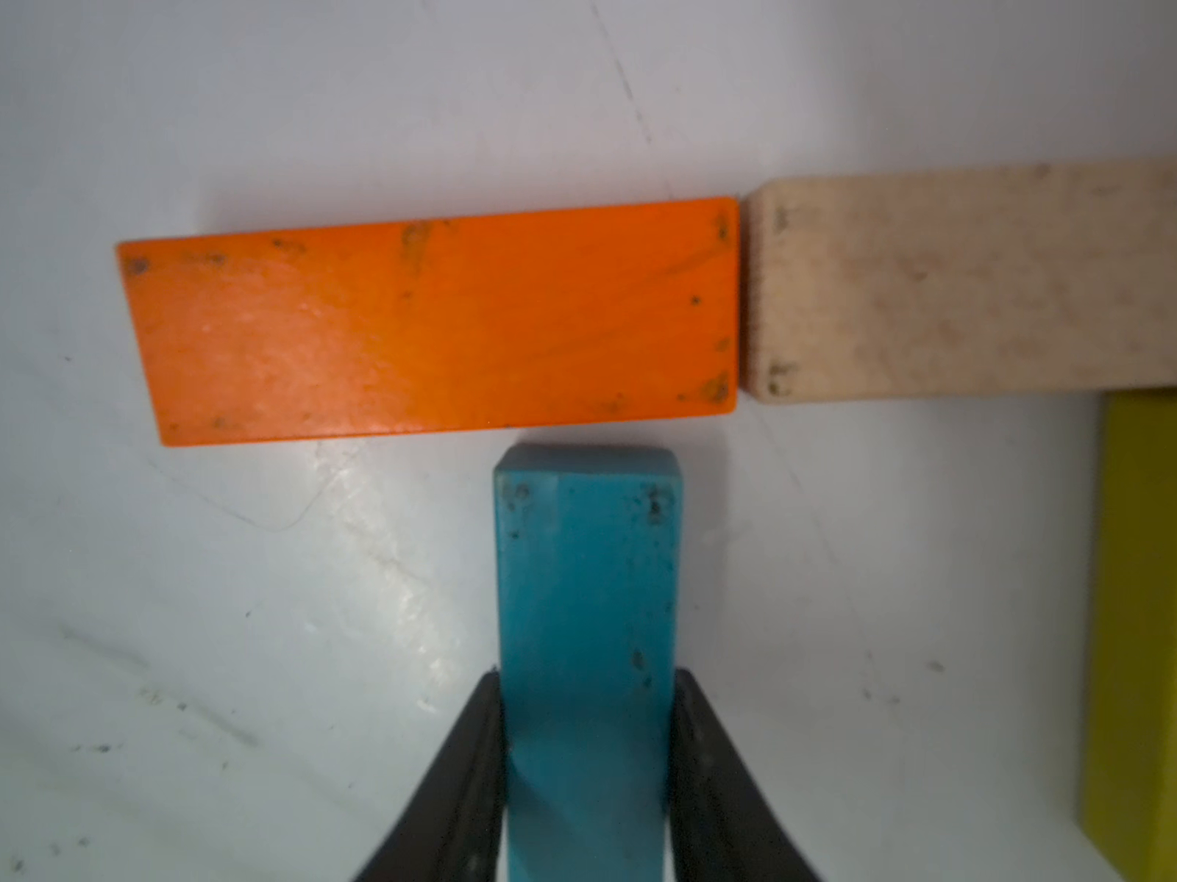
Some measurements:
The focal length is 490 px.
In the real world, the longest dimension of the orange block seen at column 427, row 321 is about 87 millimetres.
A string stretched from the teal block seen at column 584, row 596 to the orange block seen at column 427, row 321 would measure 44 millimetres.
